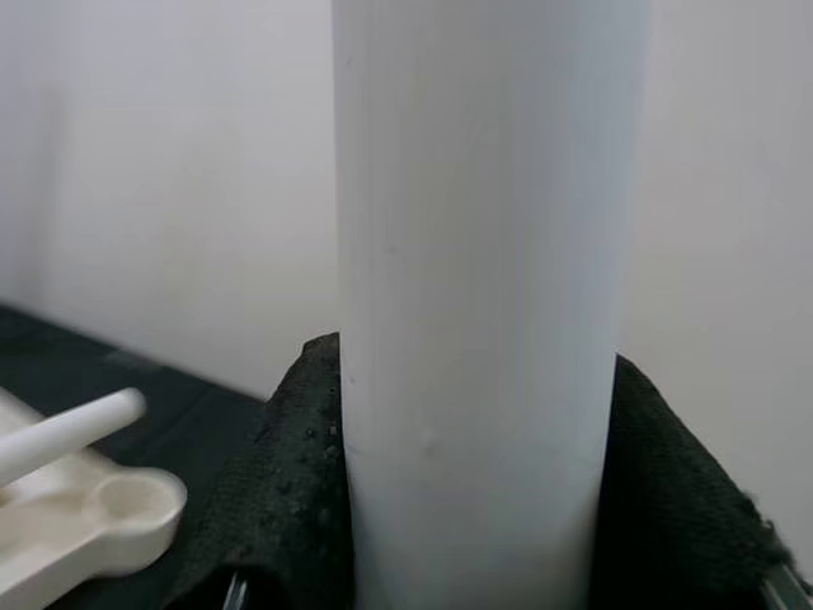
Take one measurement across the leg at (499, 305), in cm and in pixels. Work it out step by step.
True size ≈ 3.3 cm
Opposite edges: (341, 305), (618, 305)
Size in pixels = 618 − 341 = 277 px
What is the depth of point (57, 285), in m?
0.855
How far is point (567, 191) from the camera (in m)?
0.055
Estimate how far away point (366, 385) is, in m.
0.061
